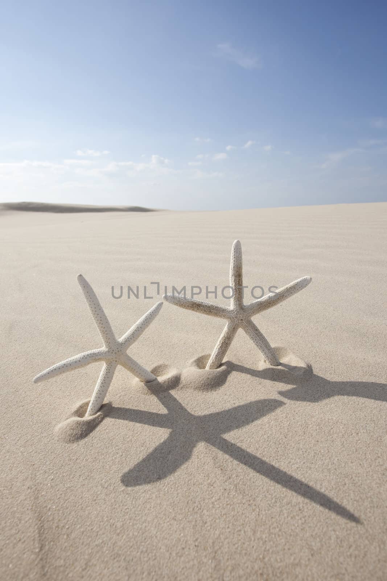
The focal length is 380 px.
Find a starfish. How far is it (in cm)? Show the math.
Pixel: (239, 311)
Endpoints: (172, 304), (310, 280)
Apparent span = sqrt((310 - 172)^2 + (304 - 280)^2) = 140 px
Real span: about 13.0 cm
Depth = focal length * real span / apparent span = 380 * 13.0 / 140 = 35.3 cm
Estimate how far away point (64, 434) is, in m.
0.30
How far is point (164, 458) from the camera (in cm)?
27.1
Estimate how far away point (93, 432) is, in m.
0.30
